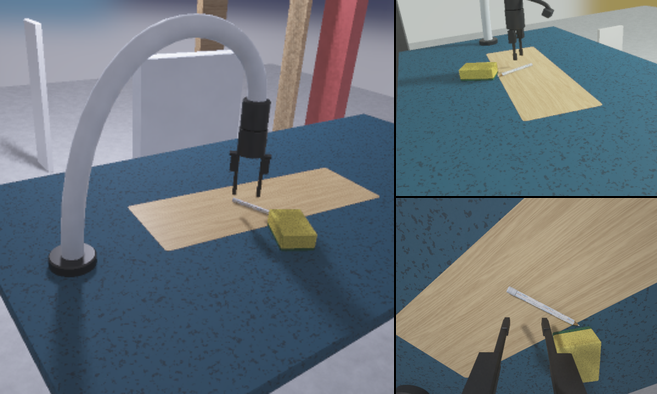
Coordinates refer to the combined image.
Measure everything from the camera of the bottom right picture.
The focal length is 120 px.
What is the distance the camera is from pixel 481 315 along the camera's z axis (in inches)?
8.62

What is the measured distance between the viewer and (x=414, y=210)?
0.487 feet

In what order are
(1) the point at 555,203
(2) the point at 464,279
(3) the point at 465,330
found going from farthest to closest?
1. (3) the point at 465,330
2. (2) the point at 464,279
3. (1) the point at 555,203

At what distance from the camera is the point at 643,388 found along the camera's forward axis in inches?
68.86

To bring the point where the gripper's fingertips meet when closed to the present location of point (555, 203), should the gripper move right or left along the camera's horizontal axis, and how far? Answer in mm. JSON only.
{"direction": "right", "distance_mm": 37}

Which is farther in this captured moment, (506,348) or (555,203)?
(506,348)

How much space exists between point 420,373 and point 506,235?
0.393 m

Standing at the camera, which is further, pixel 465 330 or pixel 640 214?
pixel 465 330

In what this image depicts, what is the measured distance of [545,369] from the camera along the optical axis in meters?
0.291

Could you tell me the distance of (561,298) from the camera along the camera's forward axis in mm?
204

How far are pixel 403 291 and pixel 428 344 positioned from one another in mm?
123

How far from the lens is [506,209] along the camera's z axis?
0.148 m

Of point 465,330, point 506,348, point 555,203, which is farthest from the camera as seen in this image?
point 506,348

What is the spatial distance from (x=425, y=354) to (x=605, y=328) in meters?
0.391

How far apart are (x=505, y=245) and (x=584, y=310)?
17.2 cm

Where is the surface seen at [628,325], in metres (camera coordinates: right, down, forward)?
(0.199, 0.057, 0.230)

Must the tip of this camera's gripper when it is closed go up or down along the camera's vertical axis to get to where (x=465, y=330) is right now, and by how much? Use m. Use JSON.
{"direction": "down", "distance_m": 0.032}

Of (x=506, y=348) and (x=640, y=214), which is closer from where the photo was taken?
(x=640, y=214)

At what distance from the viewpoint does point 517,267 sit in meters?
0.179

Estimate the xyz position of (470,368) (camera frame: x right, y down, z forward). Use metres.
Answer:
(-0.137, 0.177, 0.289)

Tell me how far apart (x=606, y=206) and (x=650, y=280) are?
138 millimetres

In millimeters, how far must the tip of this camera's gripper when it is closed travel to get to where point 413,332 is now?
237

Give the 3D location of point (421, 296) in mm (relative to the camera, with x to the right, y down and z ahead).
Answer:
(-179, 1, 201)

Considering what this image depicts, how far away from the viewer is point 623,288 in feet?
0.640

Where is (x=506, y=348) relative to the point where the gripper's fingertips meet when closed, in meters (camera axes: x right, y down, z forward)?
(-0.043, 0.078, 0.082)

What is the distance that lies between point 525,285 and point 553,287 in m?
0.046

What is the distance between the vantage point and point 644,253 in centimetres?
17.1
